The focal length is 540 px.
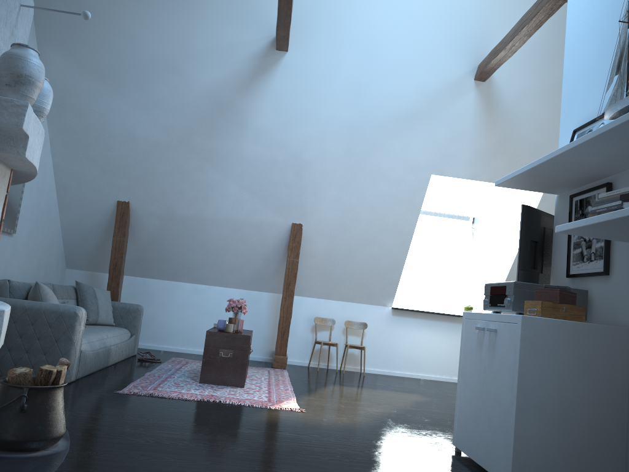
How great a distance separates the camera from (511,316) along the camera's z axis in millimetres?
3018

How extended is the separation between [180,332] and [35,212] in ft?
7.98

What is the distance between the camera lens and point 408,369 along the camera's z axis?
7.74m

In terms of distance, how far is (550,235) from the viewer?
397 centimetres

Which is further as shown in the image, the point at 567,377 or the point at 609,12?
the point at 609,12

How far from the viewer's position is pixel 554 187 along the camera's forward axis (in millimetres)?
3720

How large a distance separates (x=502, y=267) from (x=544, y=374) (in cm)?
504

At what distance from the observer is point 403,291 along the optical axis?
24046 mm

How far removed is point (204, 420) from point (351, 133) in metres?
3.81

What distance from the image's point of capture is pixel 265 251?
23.9 feet

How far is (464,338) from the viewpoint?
3674mm

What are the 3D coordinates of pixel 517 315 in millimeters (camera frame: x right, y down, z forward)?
(1098, 430, 2947)

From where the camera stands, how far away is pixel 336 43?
19.0ft

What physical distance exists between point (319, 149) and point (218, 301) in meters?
2.65

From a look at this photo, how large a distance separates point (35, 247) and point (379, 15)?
4.71 metres

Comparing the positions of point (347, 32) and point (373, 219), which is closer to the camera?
point (347, 32)

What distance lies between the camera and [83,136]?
6.40m

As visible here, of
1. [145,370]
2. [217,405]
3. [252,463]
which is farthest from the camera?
[145,370]

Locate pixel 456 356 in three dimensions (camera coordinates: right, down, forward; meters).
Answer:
(2.03, 1.73, 7.83)

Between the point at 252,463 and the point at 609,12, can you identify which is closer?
the point at 252,463

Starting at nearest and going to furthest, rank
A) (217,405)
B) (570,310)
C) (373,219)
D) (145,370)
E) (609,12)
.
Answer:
(570,310)
(609,12)
(217,405)
(145,370)
(373,219)

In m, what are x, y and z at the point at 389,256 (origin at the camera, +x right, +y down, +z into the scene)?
(1.01, 0.28, 7.33)

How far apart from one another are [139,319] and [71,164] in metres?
2.06
